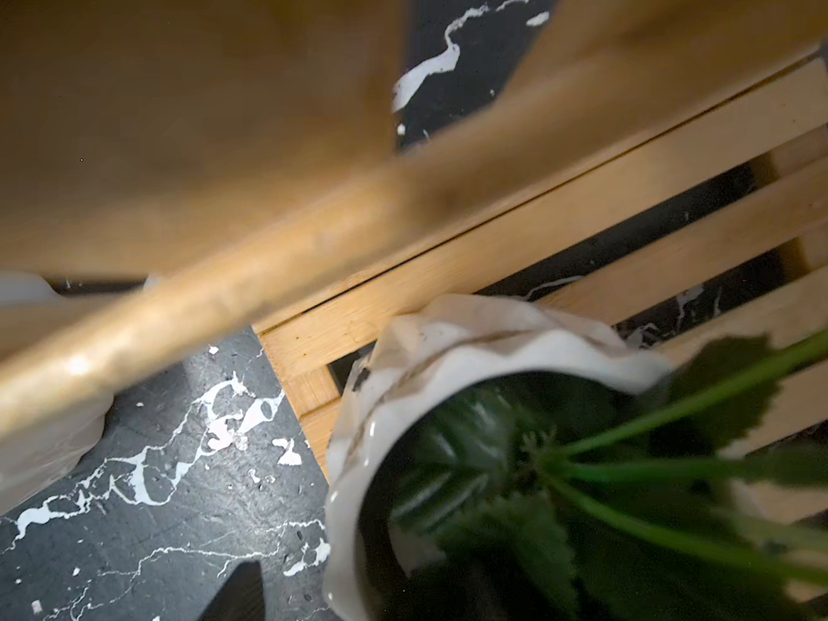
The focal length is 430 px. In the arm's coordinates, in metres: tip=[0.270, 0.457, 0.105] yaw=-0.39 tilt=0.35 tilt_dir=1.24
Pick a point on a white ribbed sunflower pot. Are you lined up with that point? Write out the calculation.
White ribbed sunflower pot: at (513, 339)
Going straight down, the gripper lands at: (369, 583)
Gap right in the picture ≈ 0.027 m
Gap up in the picture ≈ 0.052 m
Picture right, in the arm's axes = (cos(yaw), sin(yaw)) = (cos(-0.39), sin(-0.39)) = (0.925, -0.380)
Picture up, in the arm's axes = (-sin(yaw), cos(yaw)) = (0.380, 0.925)
Move = gap right × picture right + gap up × picture up = 0.027 × (0.925, -0.380) + 0.052 × (0.380, 0.925) = (0.045, 0.038) m
New position = tip + move = (0.270, 0.457) + (0.045, 0.038) = (0.315, 0.495) m
Distance to move = √(0.045² + 0.038²) = 0.059 m
Lined up (within 0.02 m)? 0.059 ≥ 0.02, so no
